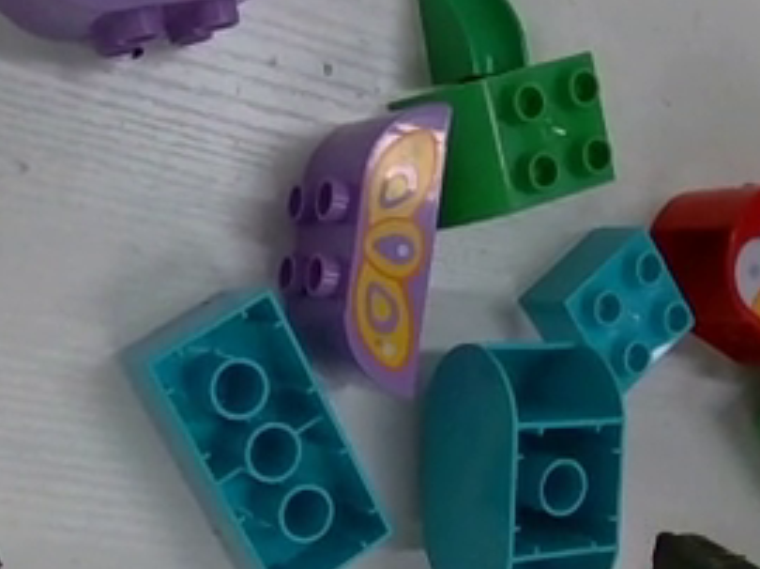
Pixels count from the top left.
**Question:** Would a leftward swipe starting at the purple brick located at <356, 269>, as seen by the camera, head toward the studded green lego located at <530, 133>?
Options: no | yes
**Answer:** no

**Question:** Suppose two grippers wait at opposite side edges of the image. Which one, left or right, has the longer reach to the studded green lego located at <530, 133>?
Options: right | left
**Answer:** left

